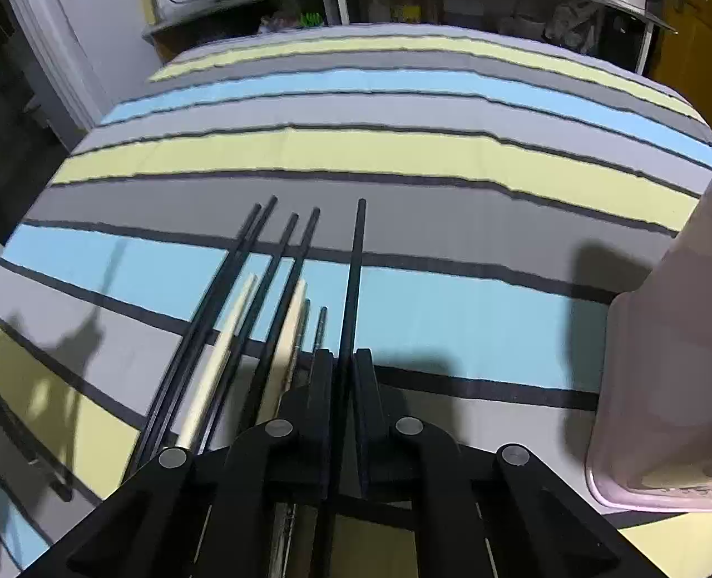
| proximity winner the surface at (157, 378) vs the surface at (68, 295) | The surface at (157, 378) |
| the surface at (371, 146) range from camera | 19.6 centimeters |
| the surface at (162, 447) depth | 12.0 centimeters |
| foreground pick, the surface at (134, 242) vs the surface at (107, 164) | The surface at (134, 242) |
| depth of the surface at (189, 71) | 33.3 centimeters |
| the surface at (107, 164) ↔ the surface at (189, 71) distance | 18.8 centimeters |
